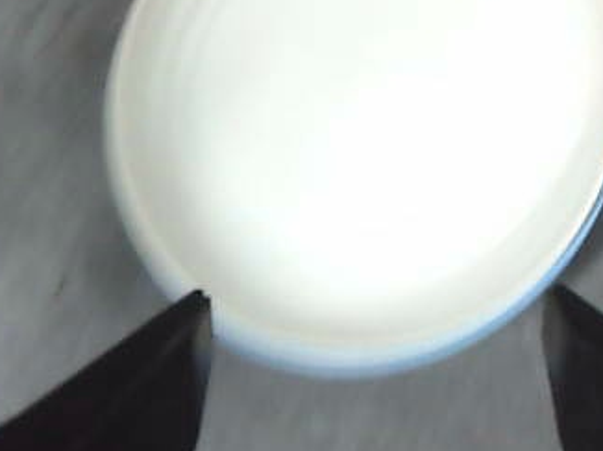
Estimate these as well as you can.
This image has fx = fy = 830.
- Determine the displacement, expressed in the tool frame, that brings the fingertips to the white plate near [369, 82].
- 0.2 centimetres left, 3.6 centimetres down, 21.3 centimetres forward.
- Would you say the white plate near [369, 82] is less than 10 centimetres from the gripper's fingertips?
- No.
